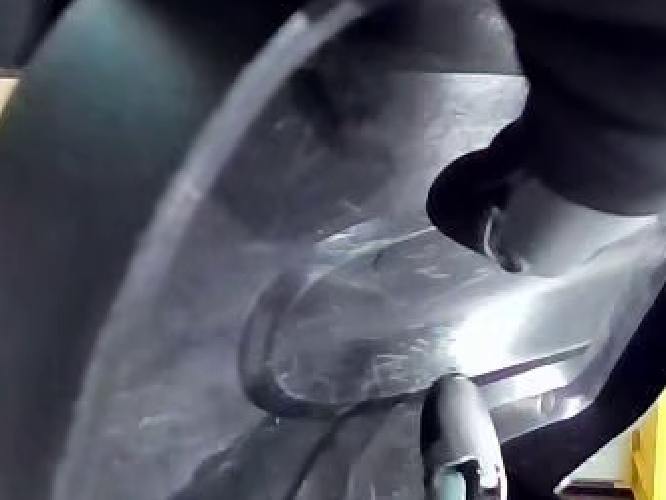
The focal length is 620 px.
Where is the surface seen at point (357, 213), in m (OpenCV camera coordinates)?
(0.006, -0.008, 0.139)

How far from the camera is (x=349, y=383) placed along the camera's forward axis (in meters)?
0.164

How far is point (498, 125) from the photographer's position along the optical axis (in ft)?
0.473

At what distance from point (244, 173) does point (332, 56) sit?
0.027 meters

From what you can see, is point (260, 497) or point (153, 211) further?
point (260, 497)

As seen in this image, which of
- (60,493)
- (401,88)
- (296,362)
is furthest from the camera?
(296,362)

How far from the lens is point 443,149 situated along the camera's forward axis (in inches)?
5.50

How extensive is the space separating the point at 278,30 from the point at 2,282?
4.7 cm

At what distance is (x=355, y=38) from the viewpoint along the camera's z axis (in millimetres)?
113

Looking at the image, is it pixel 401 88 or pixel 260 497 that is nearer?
pixel 401 88

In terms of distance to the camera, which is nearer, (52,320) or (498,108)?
(52,320)

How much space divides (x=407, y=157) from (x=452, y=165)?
0.020 metres

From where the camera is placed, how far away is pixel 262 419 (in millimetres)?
151

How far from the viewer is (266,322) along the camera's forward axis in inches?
5.44

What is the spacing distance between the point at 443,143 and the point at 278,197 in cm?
4.0

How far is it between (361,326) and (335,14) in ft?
0.321

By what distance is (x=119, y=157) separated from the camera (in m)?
0.073

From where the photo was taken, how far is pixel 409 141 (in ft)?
0.444

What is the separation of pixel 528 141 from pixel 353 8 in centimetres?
3.2

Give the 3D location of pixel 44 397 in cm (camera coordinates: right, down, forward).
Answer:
(-3.2, 1.6, 6.8)

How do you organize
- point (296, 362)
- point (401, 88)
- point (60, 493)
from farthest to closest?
1. point (296, 362)
2. point (401, 88)
3. point (60, 493)

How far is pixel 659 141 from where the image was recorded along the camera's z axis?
6.7 cm

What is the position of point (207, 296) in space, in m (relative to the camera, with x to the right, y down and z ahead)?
(-0.025, 0.009, 0.124)
